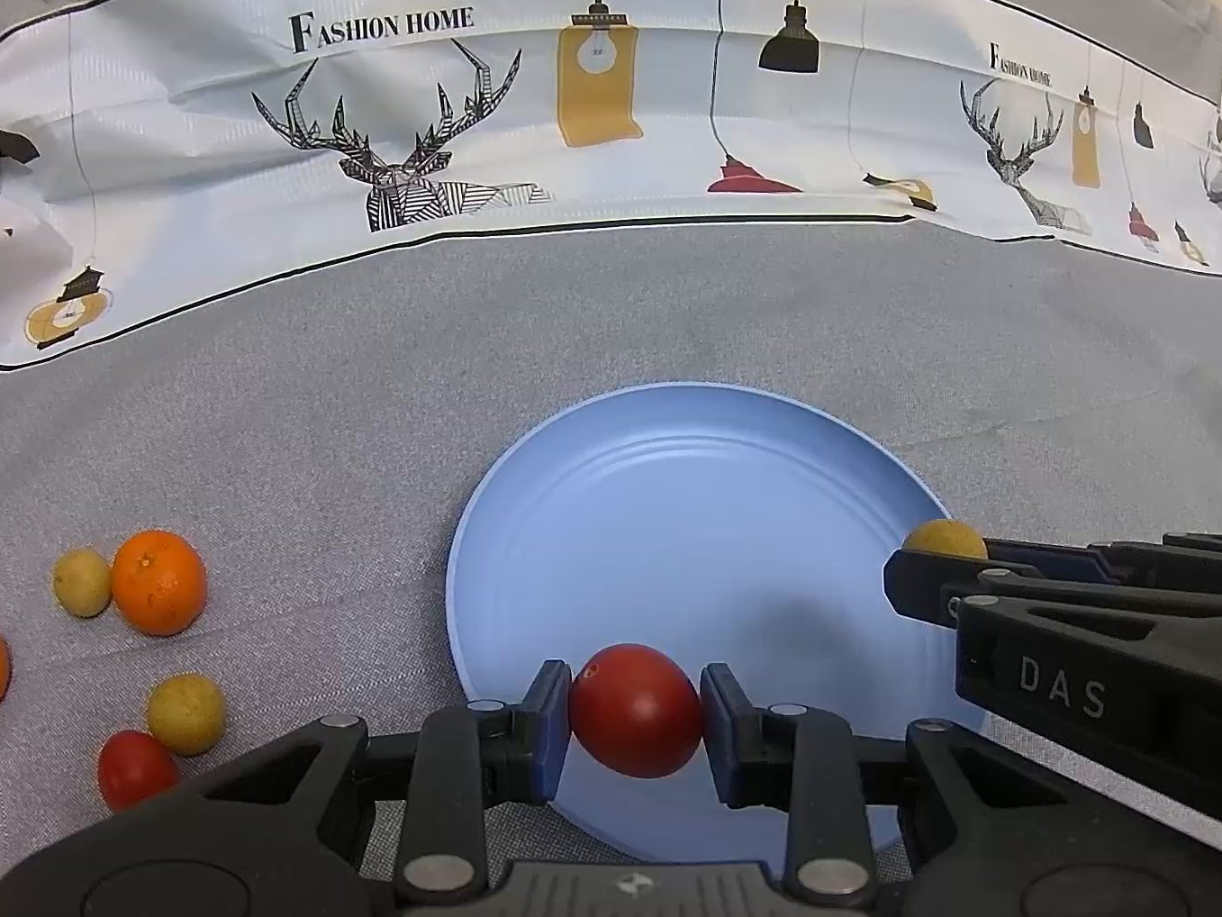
> For the log: distance between the red tomato near (635,712) and the blue plate near (696,491), in cm?
14.7 cm
> Is it the blue plate or the red tomato that's farther from the camera?
The blue plate
> I'm wondering whether the red tomato is less wide than 1.9 cm.
Nope
